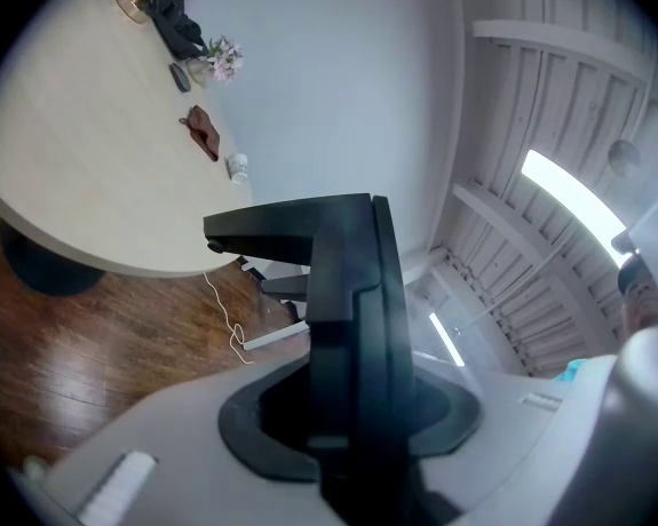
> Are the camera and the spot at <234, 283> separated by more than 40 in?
yep
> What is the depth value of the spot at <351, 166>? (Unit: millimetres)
1430
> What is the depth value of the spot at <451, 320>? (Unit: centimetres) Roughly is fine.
331
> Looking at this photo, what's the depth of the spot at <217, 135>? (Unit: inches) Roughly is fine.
18
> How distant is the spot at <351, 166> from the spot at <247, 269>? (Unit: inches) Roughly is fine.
59
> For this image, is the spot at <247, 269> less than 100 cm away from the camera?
nope
